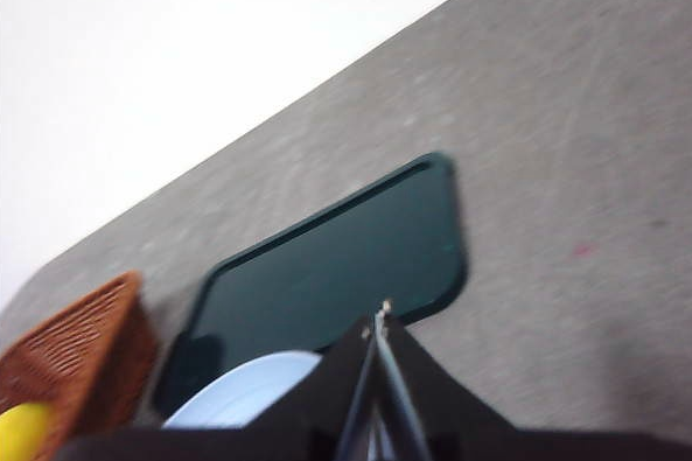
Q: How big is the sideways gap from the hand to the brown wicker basket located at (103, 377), and which way?
A: Left 20.0 cm.
Q: left or right to line up w/ the lemon located at (20, 427)?
A: Left.
Q: Along the gripper frame's vertical axis, how far is the lemon located at (20, 427) from where the gripper points?
A: Down 20.8 cm.
Q: Looking at the wrist camera feed, what's the up/down separation between the brown wicker basket and the gripper's pointing line?
A: Down 17.2 cm.
Q: Tell me the along-axis distance from the gripper's tips to the brown wicker basket.
A: 21.7 cm.
